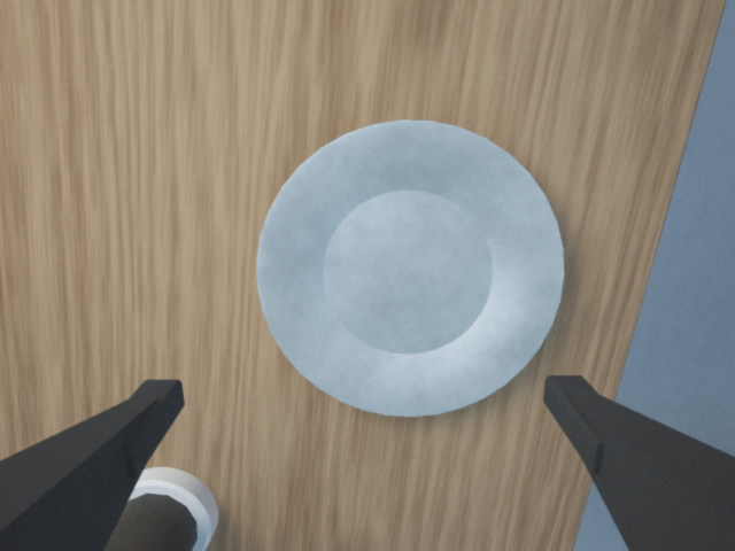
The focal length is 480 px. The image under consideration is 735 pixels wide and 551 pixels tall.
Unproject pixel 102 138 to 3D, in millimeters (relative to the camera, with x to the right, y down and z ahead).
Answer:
(-193, -100, 348)

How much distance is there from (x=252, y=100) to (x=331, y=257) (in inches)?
4.89

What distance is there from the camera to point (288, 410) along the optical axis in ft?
1.30

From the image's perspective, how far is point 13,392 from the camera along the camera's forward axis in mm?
406

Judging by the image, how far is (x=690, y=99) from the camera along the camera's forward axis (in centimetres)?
32.1

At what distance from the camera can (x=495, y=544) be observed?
42.0 cm

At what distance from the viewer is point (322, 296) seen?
36.5 cm

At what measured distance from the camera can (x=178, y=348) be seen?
388 mm

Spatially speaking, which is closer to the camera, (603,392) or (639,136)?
(639,136)

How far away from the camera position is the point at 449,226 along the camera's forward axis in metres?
0.35

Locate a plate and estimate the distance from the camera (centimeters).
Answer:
(410, 268), 35.7 centimeters

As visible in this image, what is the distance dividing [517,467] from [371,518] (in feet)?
0.44

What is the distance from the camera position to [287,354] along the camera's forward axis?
1.201ft

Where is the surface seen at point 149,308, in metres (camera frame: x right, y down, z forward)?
(-0.173, 0.026, 0.380)

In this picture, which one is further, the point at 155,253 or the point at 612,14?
the point at 155,253

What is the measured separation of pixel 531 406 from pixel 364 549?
0.20 metres

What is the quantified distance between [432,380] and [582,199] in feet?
0.57

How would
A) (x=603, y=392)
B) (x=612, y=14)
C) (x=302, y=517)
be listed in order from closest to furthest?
(x=612, y=14) → (x=603, y=392) → (x=302, y=517)
